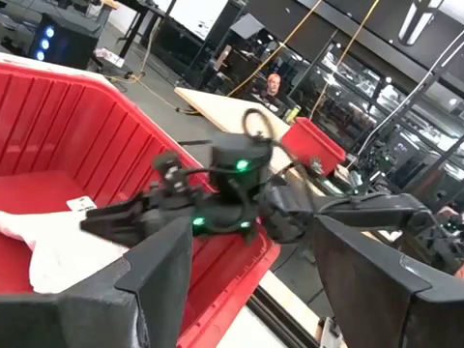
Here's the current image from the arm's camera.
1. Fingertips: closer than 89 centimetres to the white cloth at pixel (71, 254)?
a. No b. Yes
b. Yes
